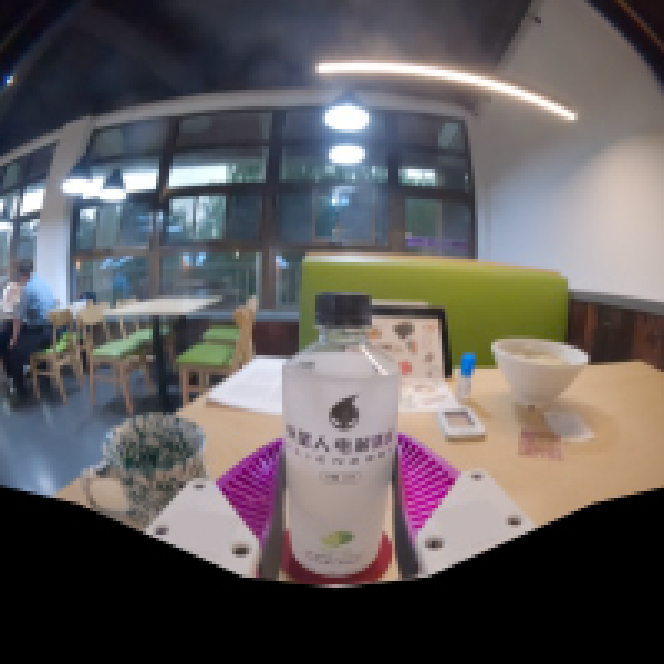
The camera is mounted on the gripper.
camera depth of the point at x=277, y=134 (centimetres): 264
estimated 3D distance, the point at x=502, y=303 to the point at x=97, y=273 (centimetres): 433
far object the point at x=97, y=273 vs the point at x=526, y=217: point at x=97, y=273
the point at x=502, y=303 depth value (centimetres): 111
